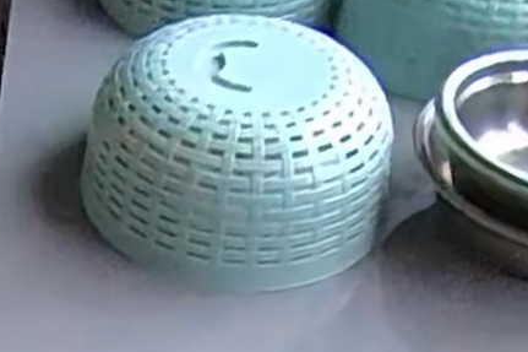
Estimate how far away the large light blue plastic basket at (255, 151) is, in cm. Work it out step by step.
Edge pixels: (83, 151), (392, 151)
Physical size: about 22.8 cm
Apparent size = 392 - 83 = 309 px
Focal length: about 980 px
Distance = focal length * physical size / apparent size = 980 * 22.8 / 309 = 72.3 cm
